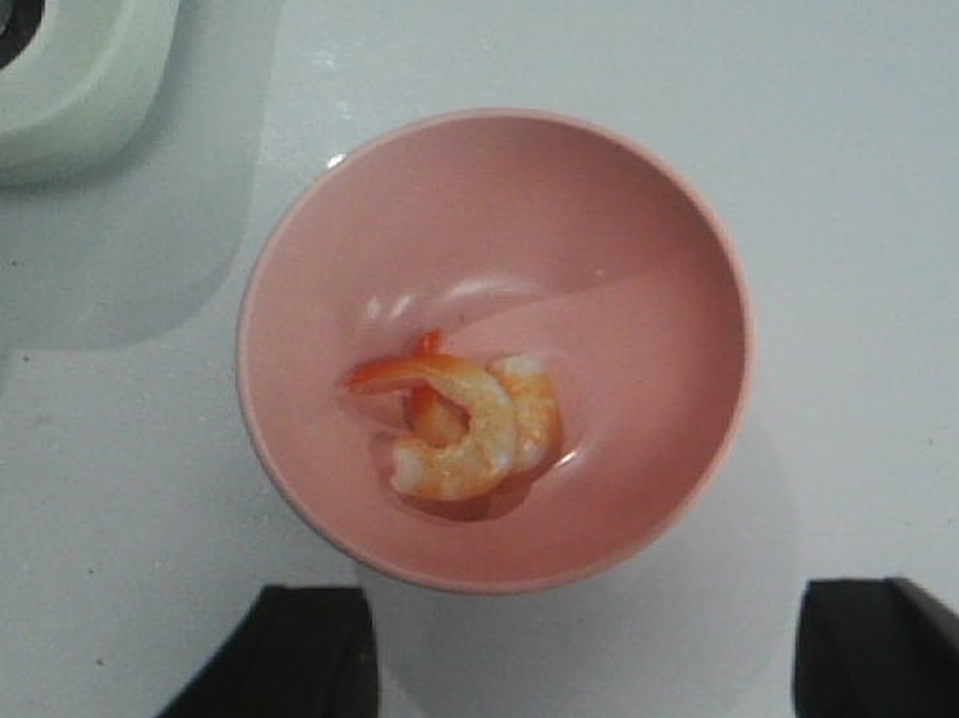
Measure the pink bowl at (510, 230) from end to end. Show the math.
Actual span ≈ 13.6 cm
Edge pixels: (237, 351), (749, 351)
Span in pixels = 749 - 237 = 512 px
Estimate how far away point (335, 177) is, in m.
0.26
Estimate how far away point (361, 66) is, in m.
0.34
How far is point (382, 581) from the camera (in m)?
0.29
